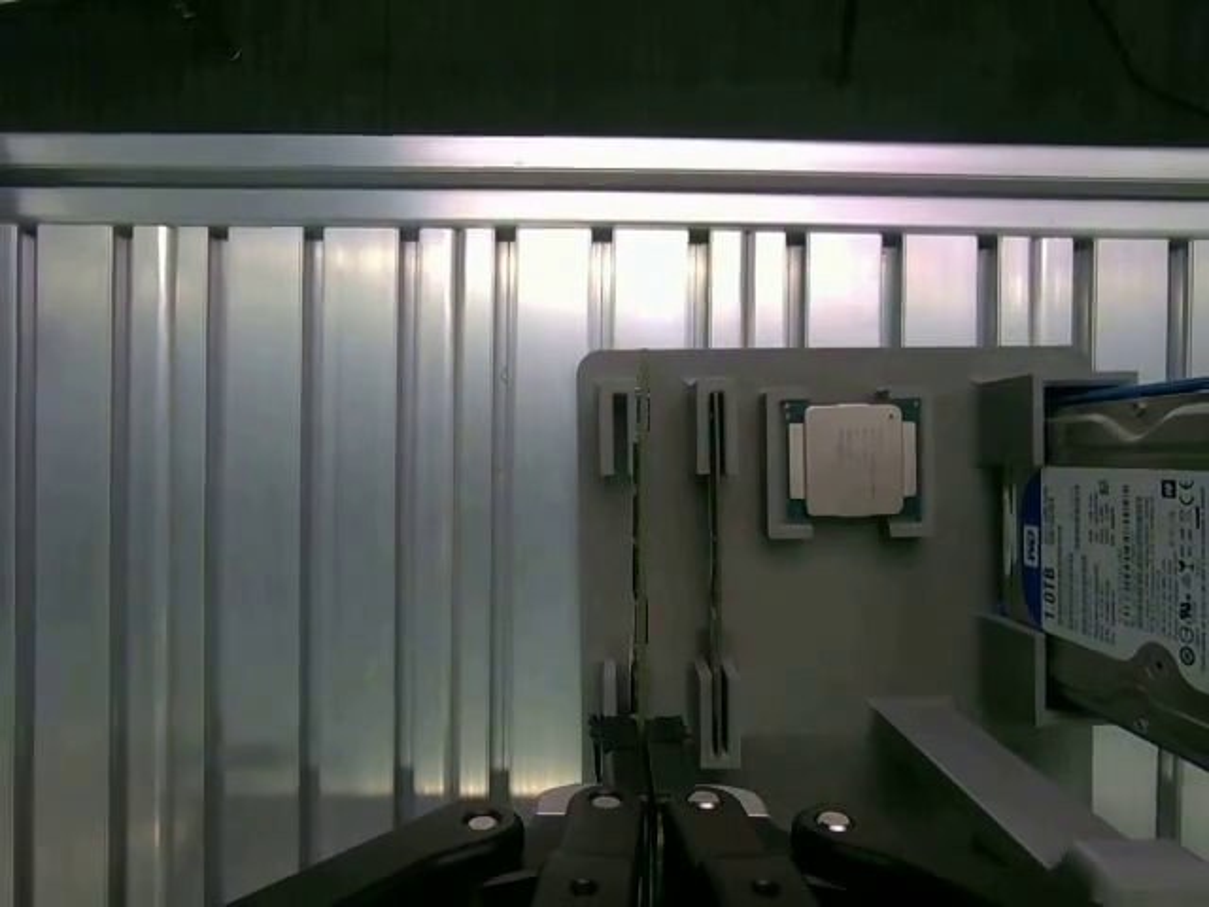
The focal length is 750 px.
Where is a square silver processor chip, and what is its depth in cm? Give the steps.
Position in the image: (854, 439)
Endpoints: (853, 405), (853, 516)
Size in pixels = 516 - 405 = 111 px
Real size ~ 4.3 cm
Depth = focal length * real size / size in pixels = 750 * 4.3 / 111 = 29.1 cm
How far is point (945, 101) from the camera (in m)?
1.165
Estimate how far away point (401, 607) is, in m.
0.306
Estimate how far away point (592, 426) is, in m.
0.300
